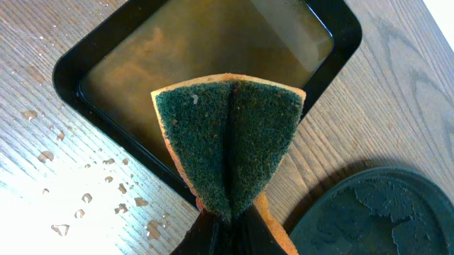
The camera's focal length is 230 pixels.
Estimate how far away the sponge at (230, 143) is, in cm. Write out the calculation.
Physical size: about 4.2 cm
Opposite edges: (175, 161), (298, 122)
Size in the image = sqrt((298 - 175)^2 + (161 - 122)^2) = 129 px
Distance from the camera = focal length * physical size / size in the image = 230 * 4.2 / 129 = 7.5 cm
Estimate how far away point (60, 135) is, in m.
0.204
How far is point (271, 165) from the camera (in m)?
0.076
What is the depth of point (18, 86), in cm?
19.5
